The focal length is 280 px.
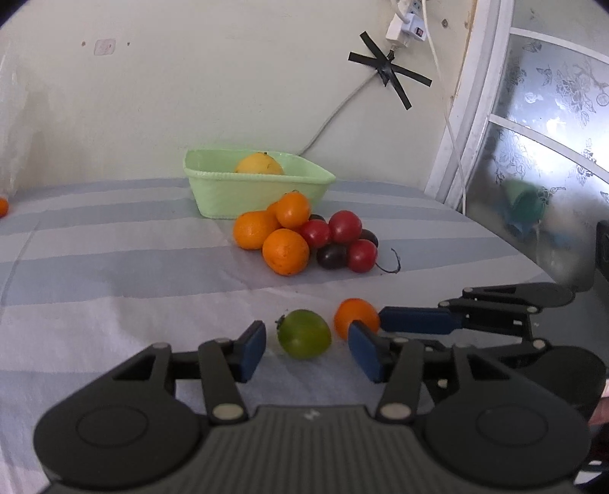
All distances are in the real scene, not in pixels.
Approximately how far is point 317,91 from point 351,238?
0.331 m

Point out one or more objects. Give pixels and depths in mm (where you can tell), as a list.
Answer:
- pale green basket (259, 194): 270 mm
- striped cloth (114, 266): 180 mm
- green fruit (303, 333): 144 mm
- small orange fruit (356, 317)
- yellow fruit (259, 164): 306 mm

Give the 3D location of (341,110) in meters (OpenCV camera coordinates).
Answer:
(0.055, -0.277, 0.465)

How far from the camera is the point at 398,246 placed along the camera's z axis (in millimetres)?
310

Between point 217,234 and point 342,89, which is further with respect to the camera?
point 342,89

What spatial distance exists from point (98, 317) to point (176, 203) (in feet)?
0.614

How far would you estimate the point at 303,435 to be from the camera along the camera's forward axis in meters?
0.049

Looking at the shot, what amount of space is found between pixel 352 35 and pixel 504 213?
51.6 centimetres

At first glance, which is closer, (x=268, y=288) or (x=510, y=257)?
(x=268, y=288)

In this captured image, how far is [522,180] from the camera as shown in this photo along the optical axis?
0.499 m

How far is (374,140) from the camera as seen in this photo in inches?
21.09

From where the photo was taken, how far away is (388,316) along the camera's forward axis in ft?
0.594

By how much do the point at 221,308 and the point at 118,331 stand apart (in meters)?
0.070

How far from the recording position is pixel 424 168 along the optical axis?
0.643 metres

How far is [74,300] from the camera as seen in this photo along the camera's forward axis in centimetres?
14.1

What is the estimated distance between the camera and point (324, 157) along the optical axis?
1.668ft

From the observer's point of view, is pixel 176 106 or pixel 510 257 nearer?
pixel 176 106

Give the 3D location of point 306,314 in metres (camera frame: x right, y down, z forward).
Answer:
(-0.002, 0.029, 0.152)
